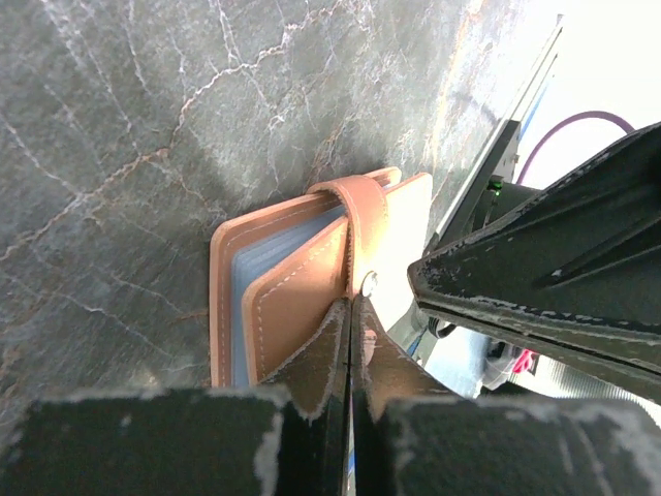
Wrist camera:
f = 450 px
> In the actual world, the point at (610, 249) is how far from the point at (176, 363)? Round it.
11 cm.
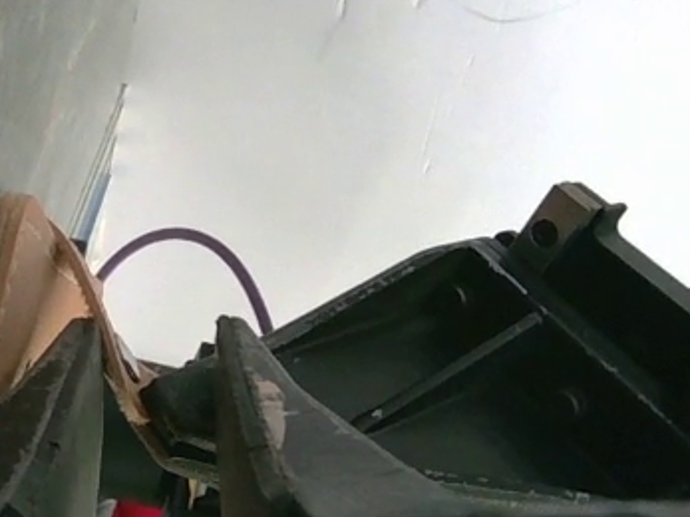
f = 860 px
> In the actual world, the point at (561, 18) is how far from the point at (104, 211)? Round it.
36 cm.
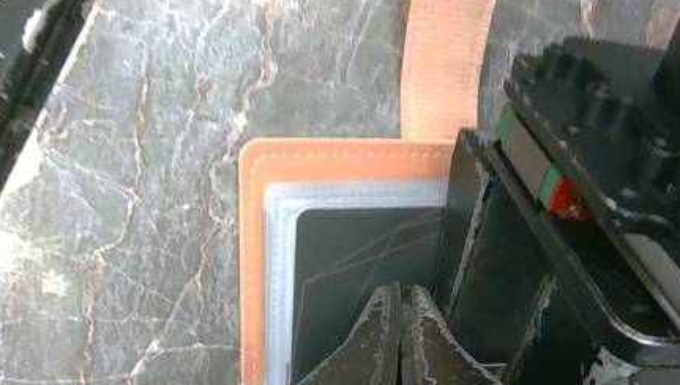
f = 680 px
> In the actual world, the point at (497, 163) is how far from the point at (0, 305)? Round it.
11 cm.
